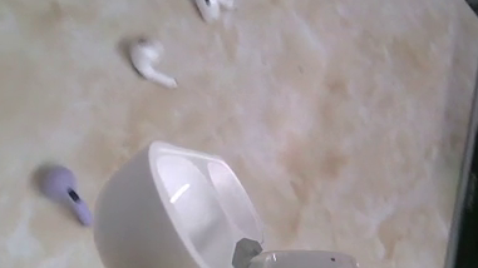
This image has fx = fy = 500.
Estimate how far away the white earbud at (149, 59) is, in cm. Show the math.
Real size: about 2.6 cm
Edges: (141, 39), (158, 82)
Apparent size = sqrt((158 - 141)^2 + (82 - 39)^2) = 46 px
Depth = focal length * real size / apparent size = 500 * 2.6 / 46 = 28.3 cm
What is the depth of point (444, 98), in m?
0.511
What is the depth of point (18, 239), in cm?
22.8
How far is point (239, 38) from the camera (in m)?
0.349
